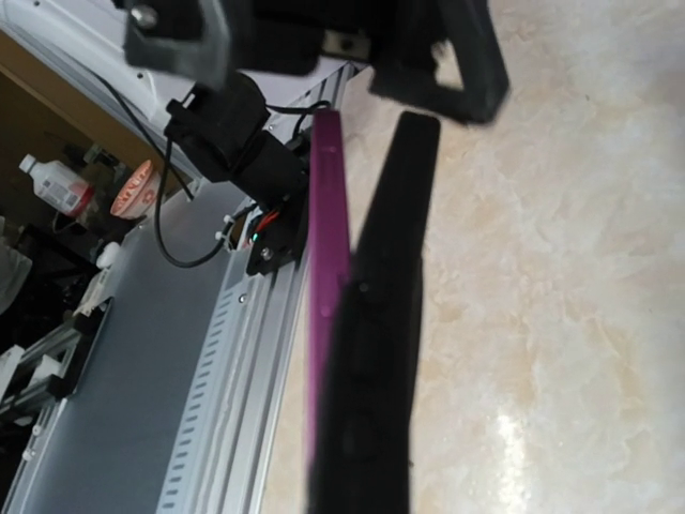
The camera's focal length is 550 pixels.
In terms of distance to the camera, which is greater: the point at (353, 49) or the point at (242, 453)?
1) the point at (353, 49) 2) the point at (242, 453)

2

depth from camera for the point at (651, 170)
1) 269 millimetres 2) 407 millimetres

1

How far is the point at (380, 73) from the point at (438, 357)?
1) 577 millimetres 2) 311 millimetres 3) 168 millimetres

3

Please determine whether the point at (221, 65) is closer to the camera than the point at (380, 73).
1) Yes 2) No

1

